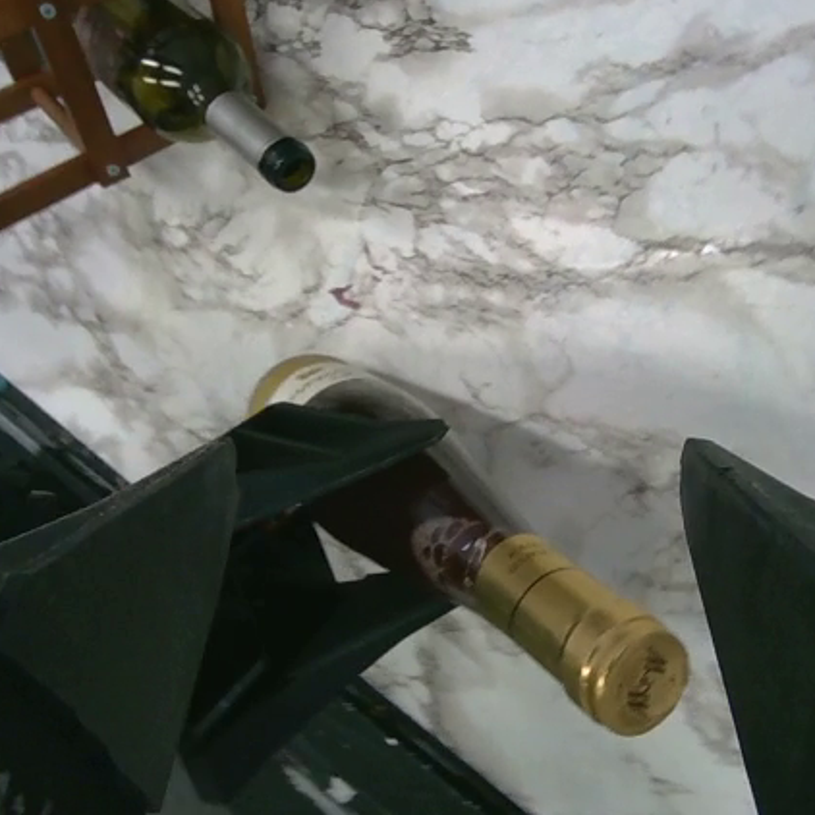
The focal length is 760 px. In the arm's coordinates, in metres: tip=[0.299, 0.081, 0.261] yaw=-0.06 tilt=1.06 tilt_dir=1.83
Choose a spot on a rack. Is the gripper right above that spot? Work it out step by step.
Rack: pixel (24, 2)
Where the gripper would land: (728, 443)
Gap right in the image ≈ -0.311 m
Gap up in the image ≈ 0.233 m
Image right, in the arm's axes = (cos(yaw), sin(yaw)) = (cos(-0.06), sin(-0.06)) = (0.998, -0.060)
Image up, in the arm's axes = (-sin(yaw), cos(yaw)) = (0.060, 0.998)
Move = gap right × image right + gap up × image up = -0.311 × (0.998, -0.060) + 0.233 × (0.060, 0.998) = (-0.296, 0.251) m
Target = tip + move = (0.299, 0.081) + (-0.296, 0.251) = (0.003, 0.332) m
Distance to move = √((-0.296)² + 0.251²) = 0.388 m
Lined up (within 0.02 m)? 0.388 ≥ 0.02, so no
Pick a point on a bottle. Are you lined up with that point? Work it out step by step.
Bottle: pixel (165, 60)
Where the gripper would land: (728, 443)
Gap right in the image ≈ -0.280 m
Gap up in the image ≈ 0.221 m
Image right, in the arm's axes = (cos(yaw), sin(yaw)) = (cos(-0.06), sin(-0.06)) = (0.998, -0.060)
Image up, in the arm's axes = (-sin(yaw), cos(yaw)) = (0.060, 0.998)
Move = gap right × image right + gap up × image up = -0.280 × (0.998, -0.060) + 0.221 × (0.060, 0.998) = (-0.266, 0.237) m
Target = tip + move = (0.299, 0.081) + (-0.266, 0.237) = (0.033, 0.318) m
Distance to move = √((-0.266)² + 0.237²) = 0.356 m
Lined up (within 0.02 m)? 0.356 ≥ 0.02, so no
